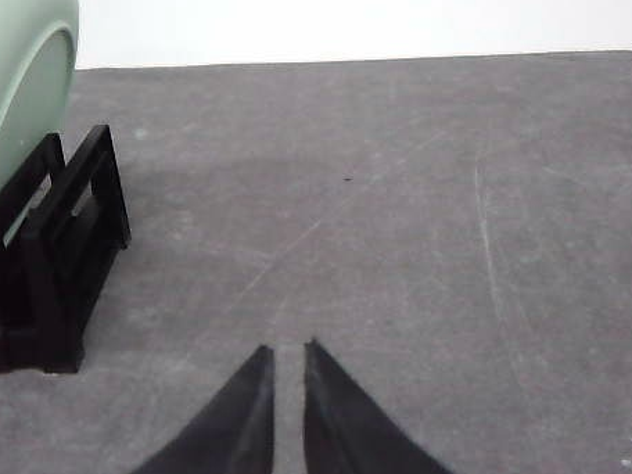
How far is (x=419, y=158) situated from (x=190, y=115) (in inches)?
8.56

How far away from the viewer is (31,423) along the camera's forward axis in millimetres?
271

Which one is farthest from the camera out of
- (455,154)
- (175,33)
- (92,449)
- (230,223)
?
(175,33)

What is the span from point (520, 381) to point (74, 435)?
197mm

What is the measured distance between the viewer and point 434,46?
69.9cm

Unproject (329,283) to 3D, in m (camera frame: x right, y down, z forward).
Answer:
(0.007, 0.026, 0.355)

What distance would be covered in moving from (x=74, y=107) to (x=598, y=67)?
536mm

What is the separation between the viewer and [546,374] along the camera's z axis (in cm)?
29.5

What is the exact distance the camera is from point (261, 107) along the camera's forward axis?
587 millimetres

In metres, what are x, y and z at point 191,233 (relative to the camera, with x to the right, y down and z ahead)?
(-0.080, -0.002, 0.401)

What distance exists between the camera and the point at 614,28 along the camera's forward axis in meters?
0.694

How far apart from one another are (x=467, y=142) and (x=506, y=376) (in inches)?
10.35

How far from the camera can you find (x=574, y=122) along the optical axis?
54.4 centimetres

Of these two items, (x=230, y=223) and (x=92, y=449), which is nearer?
(x=92, y=449)

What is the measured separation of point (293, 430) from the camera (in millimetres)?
268

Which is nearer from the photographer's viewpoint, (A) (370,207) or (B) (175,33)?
(A) (370,207)

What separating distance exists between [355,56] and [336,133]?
0.208 metres

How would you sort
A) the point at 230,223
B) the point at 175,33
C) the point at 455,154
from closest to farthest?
1. the point at 230,223
2. the point at 455,154
3. the point at 175,33

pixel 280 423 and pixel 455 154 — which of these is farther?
pixel 455 154

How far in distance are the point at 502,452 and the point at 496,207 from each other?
20.2cm

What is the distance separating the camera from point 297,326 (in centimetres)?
32.4

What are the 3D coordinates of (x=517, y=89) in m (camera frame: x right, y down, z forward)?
(0.195, -0.143, 0.614)

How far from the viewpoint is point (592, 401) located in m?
0.282
